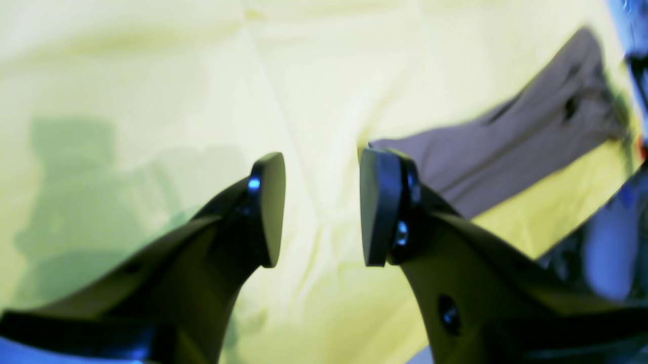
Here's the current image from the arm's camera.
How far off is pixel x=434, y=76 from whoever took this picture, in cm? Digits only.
35.5
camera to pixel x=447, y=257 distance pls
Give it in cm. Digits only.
7.5
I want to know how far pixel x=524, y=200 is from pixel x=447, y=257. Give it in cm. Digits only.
43.1
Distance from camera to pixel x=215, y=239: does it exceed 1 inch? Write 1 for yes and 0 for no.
1
